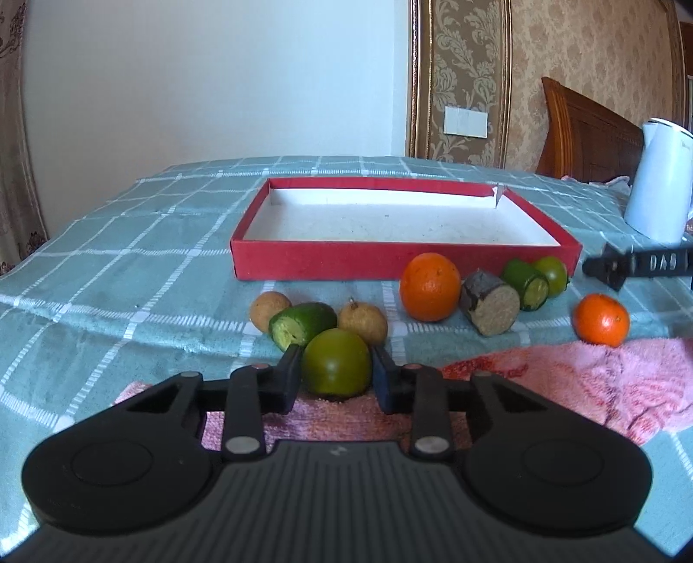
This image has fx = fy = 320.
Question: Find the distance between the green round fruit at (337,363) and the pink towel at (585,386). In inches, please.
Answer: Close to 5.4 inches.

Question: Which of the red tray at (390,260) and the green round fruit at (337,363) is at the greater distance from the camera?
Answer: The red tray lies farther out.

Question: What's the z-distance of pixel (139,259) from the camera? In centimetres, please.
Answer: Its depth is about 27.6 centimetres.

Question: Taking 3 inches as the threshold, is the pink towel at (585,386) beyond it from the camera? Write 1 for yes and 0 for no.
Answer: 1

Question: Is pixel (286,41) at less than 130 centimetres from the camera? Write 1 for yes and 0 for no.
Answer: 1

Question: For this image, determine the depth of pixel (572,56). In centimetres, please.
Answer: It's 86.8 centimetres away.

